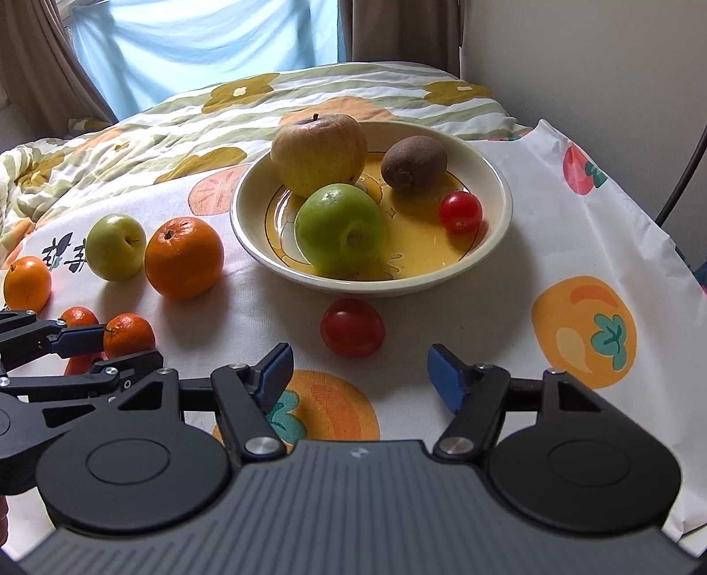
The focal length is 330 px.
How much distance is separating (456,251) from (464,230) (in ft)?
0.05

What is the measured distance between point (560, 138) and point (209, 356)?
376 mm

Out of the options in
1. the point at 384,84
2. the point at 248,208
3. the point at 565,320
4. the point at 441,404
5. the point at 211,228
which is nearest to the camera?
the point at 441,404

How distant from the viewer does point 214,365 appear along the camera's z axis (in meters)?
0.17

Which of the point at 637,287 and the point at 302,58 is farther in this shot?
the point at 302,58

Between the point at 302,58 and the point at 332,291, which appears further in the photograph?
the point at 302,58

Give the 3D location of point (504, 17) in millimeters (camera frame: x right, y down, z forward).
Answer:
(500, -862, 784)

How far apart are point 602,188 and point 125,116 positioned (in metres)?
1.86

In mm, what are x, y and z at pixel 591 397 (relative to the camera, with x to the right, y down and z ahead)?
(63, 34, 68)

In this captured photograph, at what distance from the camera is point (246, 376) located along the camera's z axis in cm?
9.5

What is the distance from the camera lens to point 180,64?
1.14 meters

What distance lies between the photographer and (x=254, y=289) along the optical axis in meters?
0.21

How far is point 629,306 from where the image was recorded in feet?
0.58

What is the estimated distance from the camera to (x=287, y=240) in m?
0.23

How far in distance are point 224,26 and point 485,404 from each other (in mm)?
1624

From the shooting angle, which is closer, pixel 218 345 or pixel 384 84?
pixel 218 345

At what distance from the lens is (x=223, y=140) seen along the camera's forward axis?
2.364 ft

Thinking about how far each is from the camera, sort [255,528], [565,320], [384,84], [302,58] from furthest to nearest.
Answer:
[302,58] → [384,84] → [565,320] → [255,528]

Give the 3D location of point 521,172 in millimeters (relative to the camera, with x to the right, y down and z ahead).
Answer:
(160, -96, 283)

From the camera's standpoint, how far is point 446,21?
1.05 meters

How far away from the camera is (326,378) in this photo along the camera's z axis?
0.17 metres

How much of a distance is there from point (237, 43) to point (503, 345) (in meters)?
1.57

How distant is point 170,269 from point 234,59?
4.831ft
